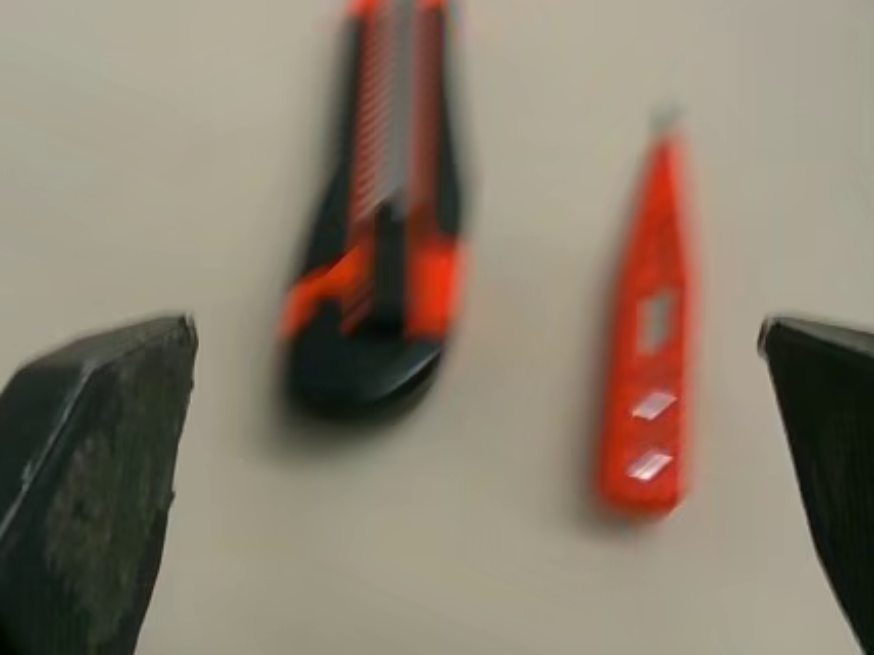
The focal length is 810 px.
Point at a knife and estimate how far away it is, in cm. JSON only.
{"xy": [381, 271], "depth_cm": 17.5}
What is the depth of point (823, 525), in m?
0.08
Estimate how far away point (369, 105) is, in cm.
20.3
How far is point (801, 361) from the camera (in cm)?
9.0
